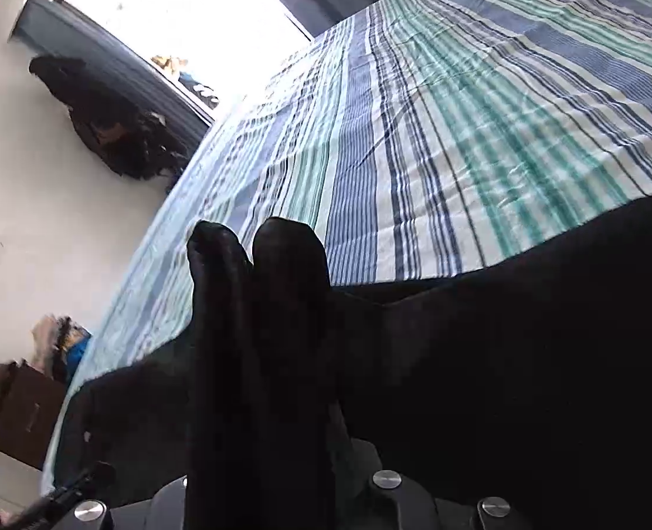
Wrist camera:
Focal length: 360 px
Does the dark bag at (115, 132) or pixel (506, 438) sit farther from the camera? The dark bag at (115, 132).
depth from camera for pixel (11, 250) 147.8 cm.
Which of pixel (390, 375) and pixel (95, 280) is the camera farther from? Pixel (95, 280).
Say the depth of pixel (54, 165). 183.5 cm.
